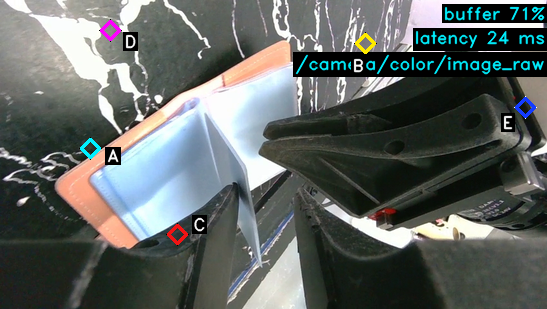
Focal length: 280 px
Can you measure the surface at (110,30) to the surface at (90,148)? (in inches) 2.1 in
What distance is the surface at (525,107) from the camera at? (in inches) 4.9 in
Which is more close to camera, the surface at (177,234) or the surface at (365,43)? The surface at (177,234)
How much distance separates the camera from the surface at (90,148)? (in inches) 4.9 in
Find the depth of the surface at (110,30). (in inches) 4.6 in
